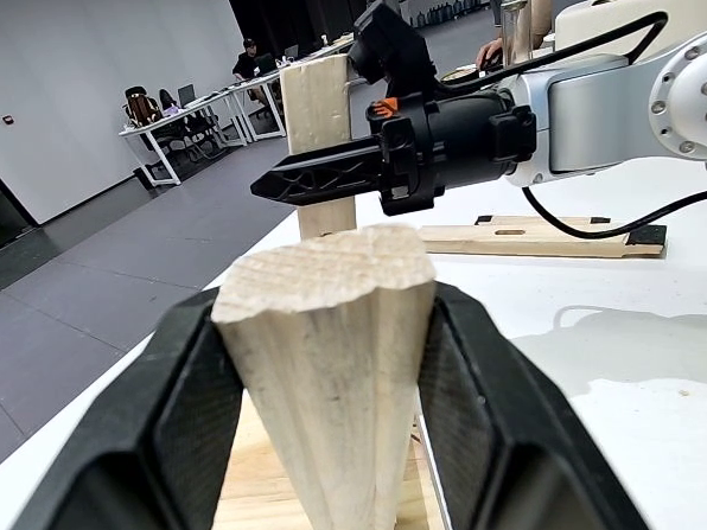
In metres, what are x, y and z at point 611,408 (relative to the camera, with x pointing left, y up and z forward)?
(-0.175, -0.097, 0.242)

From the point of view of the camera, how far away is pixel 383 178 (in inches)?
7.44

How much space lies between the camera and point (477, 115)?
0.192 metres

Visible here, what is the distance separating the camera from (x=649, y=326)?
28.5cm

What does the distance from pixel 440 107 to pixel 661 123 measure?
116 millimetres

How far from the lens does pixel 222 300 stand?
73 mm

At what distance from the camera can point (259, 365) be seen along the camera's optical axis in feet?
0.247

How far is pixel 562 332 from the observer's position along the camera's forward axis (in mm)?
304

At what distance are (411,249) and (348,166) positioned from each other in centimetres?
12.2

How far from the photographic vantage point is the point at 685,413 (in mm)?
225

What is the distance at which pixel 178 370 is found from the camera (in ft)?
0.196

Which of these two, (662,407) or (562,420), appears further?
(662,407)

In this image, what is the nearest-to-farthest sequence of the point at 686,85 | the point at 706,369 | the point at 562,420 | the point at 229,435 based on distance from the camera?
the point at 562,420 → the point at 229,435 → the point at 686,85 → the point at 706,369

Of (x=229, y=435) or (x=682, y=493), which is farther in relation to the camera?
(x=682, y=493)

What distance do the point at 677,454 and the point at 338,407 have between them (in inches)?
9.59

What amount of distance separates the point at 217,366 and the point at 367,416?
0.041m

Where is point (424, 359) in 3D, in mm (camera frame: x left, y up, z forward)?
(-16, -22, 80)

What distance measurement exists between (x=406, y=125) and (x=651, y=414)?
242 millimetres

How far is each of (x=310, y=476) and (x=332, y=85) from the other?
0.174m

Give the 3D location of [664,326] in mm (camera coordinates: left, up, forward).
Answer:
(-244, -49, 281)

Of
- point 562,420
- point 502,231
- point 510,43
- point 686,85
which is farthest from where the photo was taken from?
point 510,43

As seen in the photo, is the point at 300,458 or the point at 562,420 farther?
the point at 300,458

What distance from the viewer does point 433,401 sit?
75 millimetres
